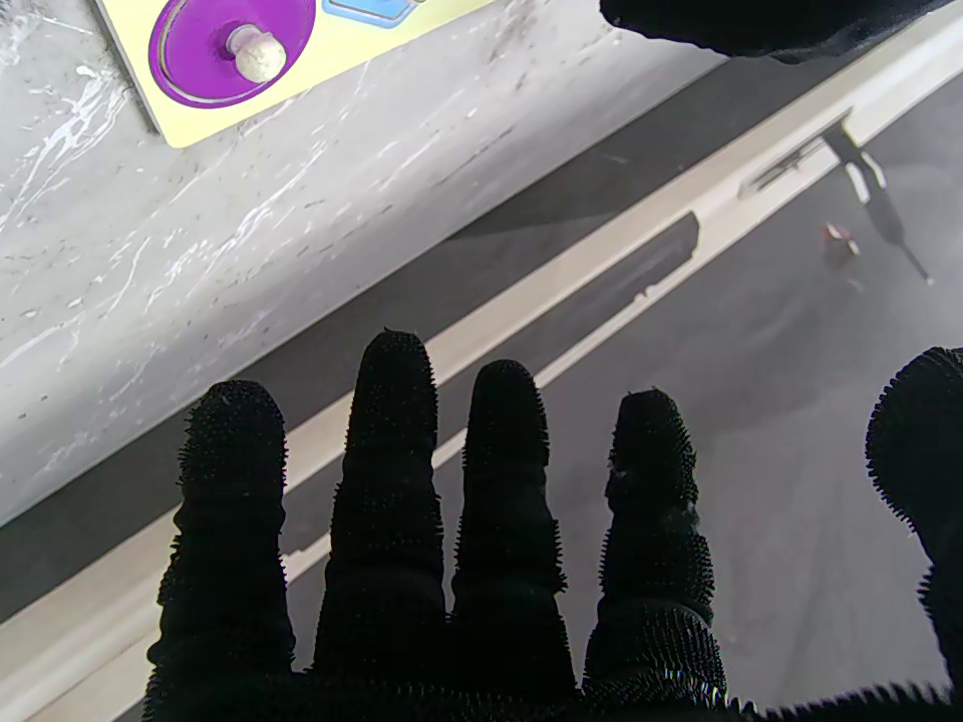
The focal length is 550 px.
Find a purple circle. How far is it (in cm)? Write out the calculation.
Position in the image: (199, 78)
Endpoints: (148, 54), (300, 54)
Size in the image = 300 − 148 = 152 px
Physical size ≈ 4.4 cm
Depth = focal length × physical size ÷ size in the image = 550 × 4.4 ÷ 152 = 15.9 cm
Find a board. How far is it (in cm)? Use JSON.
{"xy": [172, 33], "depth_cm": 13.4}
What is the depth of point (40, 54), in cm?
12.1
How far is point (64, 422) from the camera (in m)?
0.309
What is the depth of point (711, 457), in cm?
61.4
